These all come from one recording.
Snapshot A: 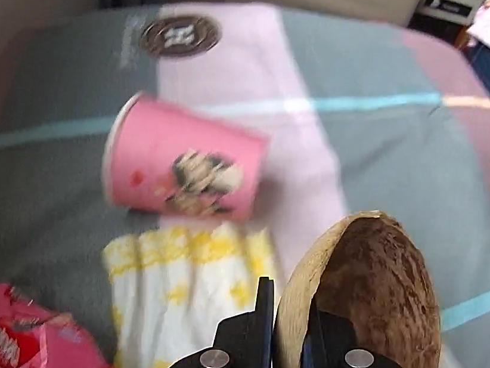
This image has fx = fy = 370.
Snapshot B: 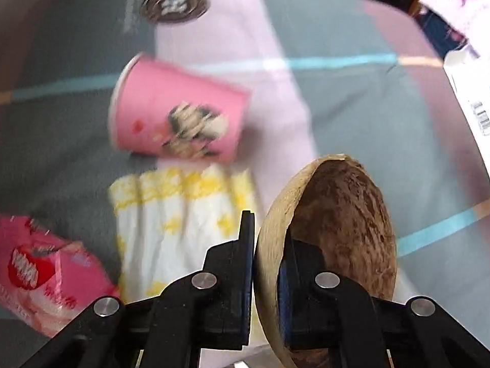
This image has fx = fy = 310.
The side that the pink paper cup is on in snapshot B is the left.
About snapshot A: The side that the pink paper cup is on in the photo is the left.
